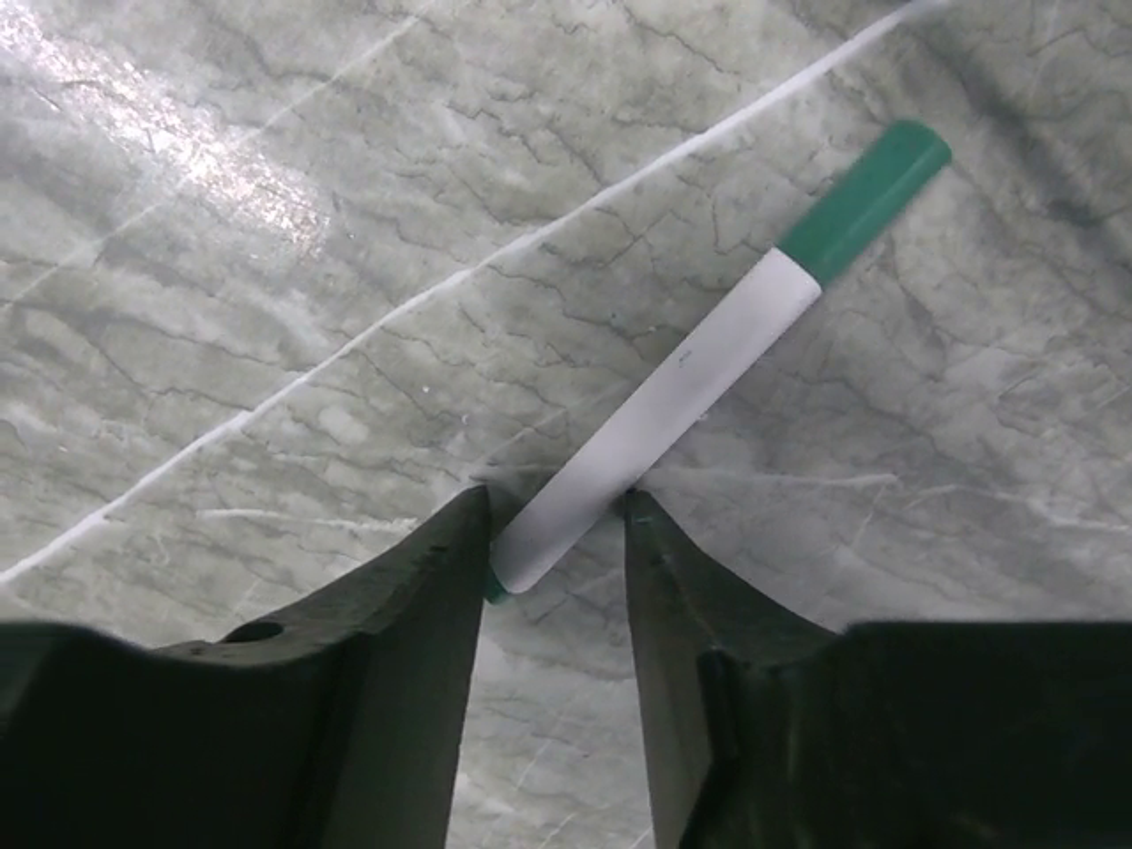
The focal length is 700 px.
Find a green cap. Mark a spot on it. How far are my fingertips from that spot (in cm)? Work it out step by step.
Where the fingertips would meet: pixel (554, 507), depth ≈ 14.9 cm
Green cap: pixel (910, 154), depth ≈ 12.2 cm
Forward = object depth − fingertip depth = 12.2 − 14.9 = -2.7 cm
Right of the fingertips ≈ 6.4 cm
Down from the fingertips ≈ -6.6 cm
Total distance = √(forward² + right² + down²) = √((-2.7)² + 6.4² + (-6.6)²) = 9.6 cm
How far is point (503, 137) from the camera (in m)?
0.12
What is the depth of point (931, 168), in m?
0.12
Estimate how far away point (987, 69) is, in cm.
12.0
